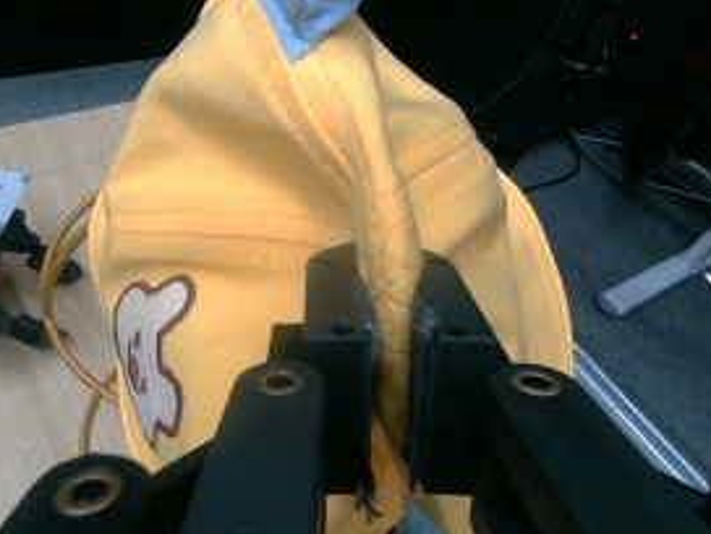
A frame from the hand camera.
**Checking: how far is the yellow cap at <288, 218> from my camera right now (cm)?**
11.9 cm.

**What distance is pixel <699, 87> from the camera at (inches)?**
56.6 in.

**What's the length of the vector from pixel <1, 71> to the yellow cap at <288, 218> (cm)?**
157.2 cm.

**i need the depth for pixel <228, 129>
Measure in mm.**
115 mm.

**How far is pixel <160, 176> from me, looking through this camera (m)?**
0.129 m.

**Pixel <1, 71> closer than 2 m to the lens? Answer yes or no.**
Yes.

